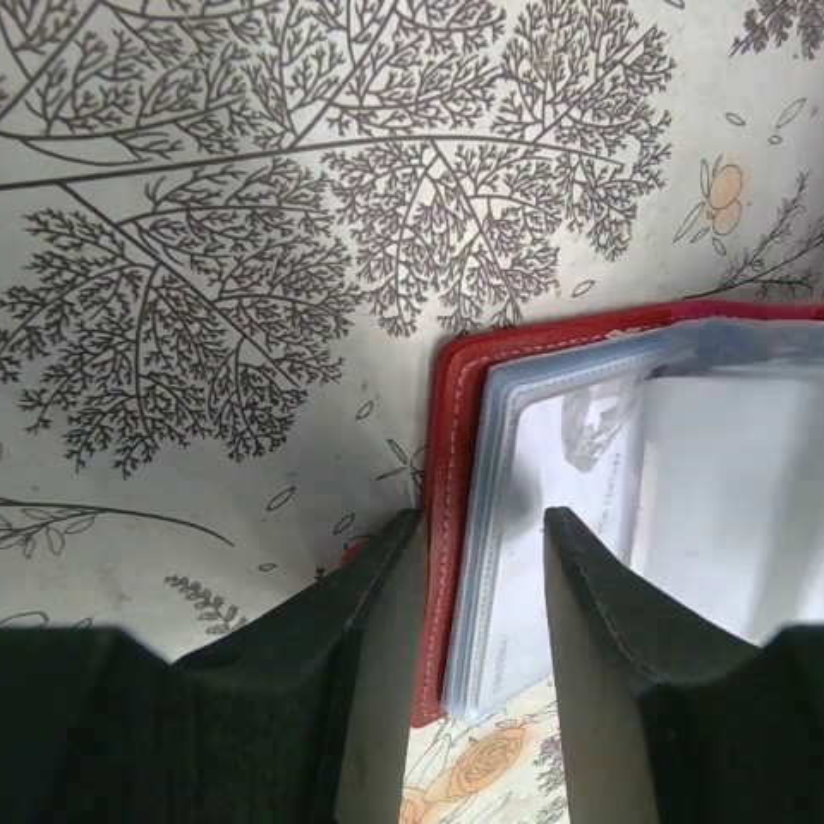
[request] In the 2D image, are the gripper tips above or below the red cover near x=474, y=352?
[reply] below
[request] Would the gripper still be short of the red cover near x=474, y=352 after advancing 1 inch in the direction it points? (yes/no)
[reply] no
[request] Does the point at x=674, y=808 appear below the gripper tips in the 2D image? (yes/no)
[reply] yes
